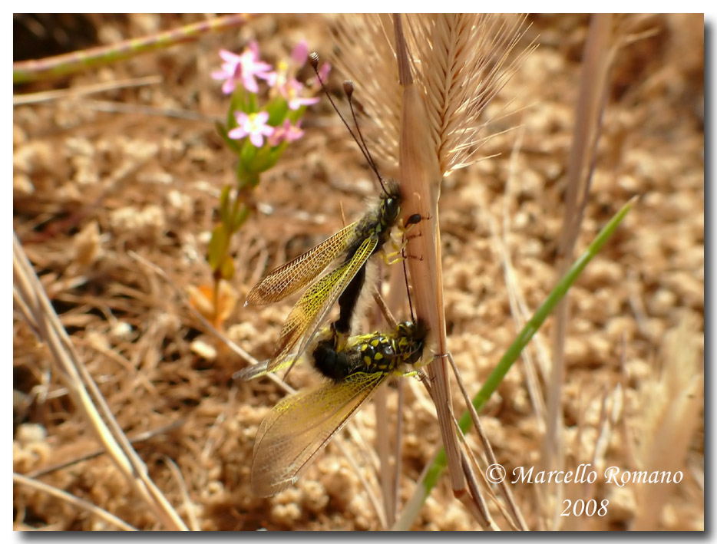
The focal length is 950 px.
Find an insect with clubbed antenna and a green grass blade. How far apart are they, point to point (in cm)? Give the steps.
Insect with clubbed antenna: at (320, 258), depth ≈ 12.6 cm
Green grass blade: at (520, 347), depth ≈ 11.8 cm
Difference across the image ≈ 2.8 cm
Depth difference = 12.6 - 11.8 = 0.8 cm
Distance = sqrt(difference across the image^2 + depth difference^2) = sqrt(2.8^2 + 0.8^2) = 2.9 cm
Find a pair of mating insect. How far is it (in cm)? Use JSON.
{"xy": [331, 344], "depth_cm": 11.6}
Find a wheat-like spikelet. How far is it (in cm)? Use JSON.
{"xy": [438, 74], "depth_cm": 10.2}
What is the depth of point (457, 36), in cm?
10.1
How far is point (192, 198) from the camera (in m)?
0.20
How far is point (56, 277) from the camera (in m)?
0.18
